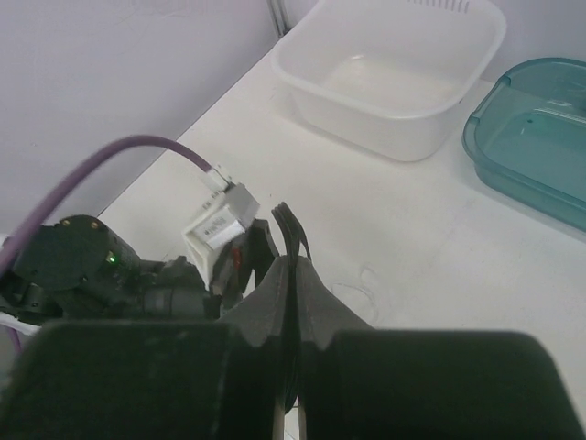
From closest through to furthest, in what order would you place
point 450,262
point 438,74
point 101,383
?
1. point 101,383
2. point 450,262
3. point 438,74

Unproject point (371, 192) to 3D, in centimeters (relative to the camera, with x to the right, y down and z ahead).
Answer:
(13.4, -5.7, 62.4)

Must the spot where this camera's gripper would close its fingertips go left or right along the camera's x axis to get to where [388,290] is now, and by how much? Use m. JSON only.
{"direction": "right", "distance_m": 0.143}

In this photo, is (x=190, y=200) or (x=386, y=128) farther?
(x=190, y=200)

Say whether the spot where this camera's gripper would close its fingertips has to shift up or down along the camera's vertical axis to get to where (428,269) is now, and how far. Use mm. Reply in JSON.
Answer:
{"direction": "down", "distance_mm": 49}

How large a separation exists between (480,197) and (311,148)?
0.314m

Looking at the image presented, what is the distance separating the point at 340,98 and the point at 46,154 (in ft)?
1.831

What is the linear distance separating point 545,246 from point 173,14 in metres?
0.791

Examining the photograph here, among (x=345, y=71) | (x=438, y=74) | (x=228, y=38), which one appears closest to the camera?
(x=438, y=74)

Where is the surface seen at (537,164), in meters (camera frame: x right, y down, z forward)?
(0.399, -0.099, 0.581)

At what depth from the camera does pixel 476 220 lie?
557mm

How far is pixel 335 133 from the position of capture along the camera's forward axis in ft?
2.235

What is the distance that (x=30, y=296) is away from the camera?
0.917 feet

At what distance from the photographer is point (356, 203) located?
0.619 meters

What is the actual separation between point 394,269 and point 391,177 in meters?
0.172

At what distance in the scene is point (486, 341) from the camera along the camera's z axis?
3.3 centimetres

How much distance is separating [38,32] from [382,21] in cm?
60.5

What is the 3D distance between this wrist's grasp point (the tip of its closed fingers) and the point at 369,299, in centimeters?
41.3

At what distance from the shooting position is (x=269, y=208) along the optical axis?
657mm

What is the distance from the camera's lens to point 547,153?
58.5 centimetres

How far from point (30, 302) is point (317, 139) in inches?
21.62

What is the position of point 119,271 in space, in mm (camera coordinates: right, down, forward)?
(-125, 34, 254)

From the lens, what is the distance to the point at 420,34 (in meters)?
0.664

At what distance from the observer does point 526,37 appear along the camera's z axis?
57.8cm

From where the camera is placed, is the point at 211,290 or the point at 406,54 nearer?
the point at 211,290

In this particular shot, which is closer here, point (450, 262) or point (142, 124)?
point (450, 262)

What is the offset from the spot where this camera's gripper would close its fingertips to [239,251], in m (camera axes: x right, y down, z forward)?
(-0.044, 0.005, 0.149)
